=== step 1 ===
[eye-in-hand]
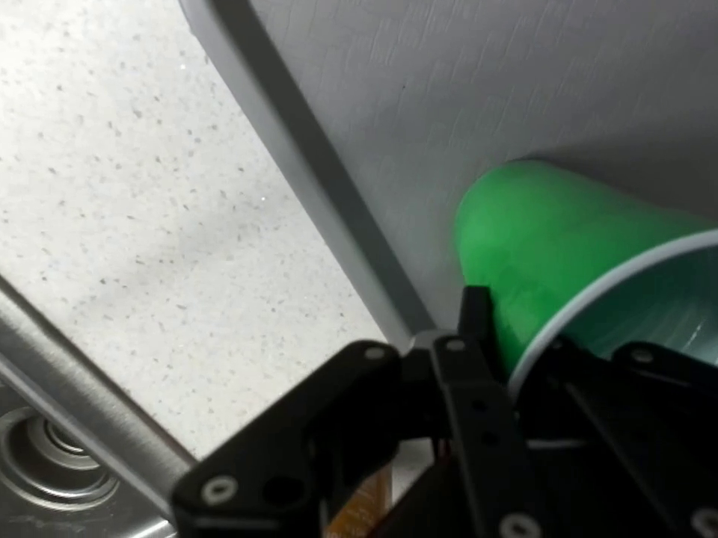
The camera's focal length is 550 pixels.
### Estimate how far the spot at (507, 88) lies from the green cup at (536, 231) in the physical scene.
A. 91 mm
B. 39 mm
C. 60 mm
A. 91 mm

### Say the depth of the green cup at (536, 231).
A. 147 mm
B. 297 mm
A. 147 mm

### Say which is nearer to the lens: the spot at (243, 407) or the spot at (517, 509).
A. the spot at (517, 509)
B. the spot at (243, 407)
A. the spot at (517, 509)

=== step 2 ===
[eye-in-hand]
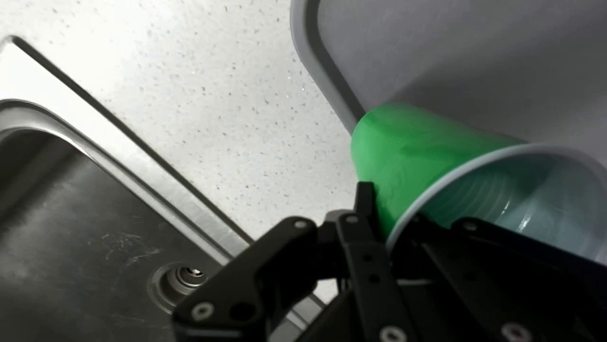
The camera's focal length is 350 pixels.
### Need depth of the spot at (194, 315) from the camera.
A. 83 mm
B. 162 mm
A. 83 mm

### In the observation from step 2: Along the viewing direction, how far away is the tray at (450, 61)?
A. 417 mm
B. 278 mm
B. 278 mm

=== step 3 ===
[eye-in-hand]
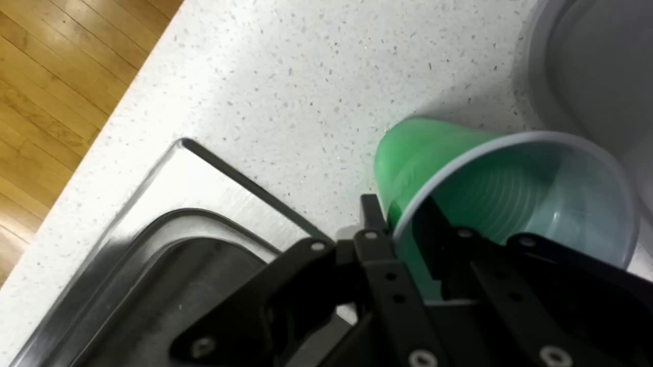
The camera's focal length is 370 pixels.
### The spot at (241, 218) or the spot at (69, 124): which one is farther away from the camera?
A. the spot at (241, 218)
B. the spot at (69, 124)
B. the spot at (69, 124)

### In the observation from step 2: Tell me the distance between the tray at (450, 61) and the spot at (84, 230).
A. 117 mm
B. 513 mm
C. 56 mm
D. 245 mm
B. 513 mm

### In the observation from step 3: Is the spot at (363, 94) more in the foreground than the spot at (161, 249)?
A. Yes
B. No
A. Yes

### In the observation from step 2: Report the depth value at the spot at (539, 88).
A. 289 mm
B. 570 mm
A. 289 mm

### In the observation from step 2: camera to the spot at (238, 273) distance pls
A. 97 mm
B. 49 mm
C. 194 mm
A. 97 mm

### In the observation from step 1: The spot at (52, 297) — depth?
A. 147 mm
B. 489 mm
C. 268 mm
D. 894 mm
C. 268 mm

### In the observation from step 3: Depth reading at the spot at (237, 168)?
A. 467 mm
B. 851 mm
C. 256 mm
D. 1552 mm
C. 256 mm

